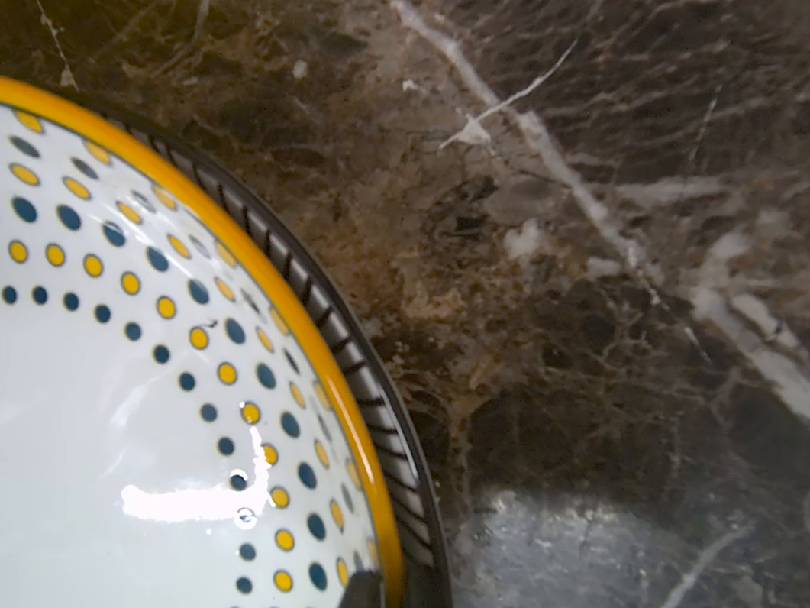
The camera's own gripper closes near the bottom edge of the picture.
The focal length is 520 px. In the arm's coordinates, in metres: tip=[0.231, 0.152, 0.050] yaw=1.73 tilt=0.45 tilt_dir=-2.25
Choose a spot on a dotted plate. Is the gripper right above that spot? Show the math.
Dotted plate: pixel (16, 442)
Going straight down, the gripper lands at: (435, 486)
Error right in the picture ≈ -0.112 m
Error up in the picture ≈ 0.008 m
Picture right, in the arm's axes = (cos(yaw), sin(yaw)) = (cos(1.73), sin(1.73)) = (-0.159, 0.987)
Picture up, in the arm's axes = (-sin(yaw), cos(yaw)) = (-0.987, -0.159)
Move = error right · picture right + error up · picture up = -0.112 · (-0.159, 0.987) + 0.008 · (-0.987, -0.159) = (0.010, -0.112) m
New position = tip + move = (0.231, 0.152) + (0.010, -0.112) = (0.241, 0.040) m
Length of the move = √(0.010² + (-0.112)²) = 0.112 m
Lined up (within 0.02 m)? 0.112 ≥ 0.02, so no
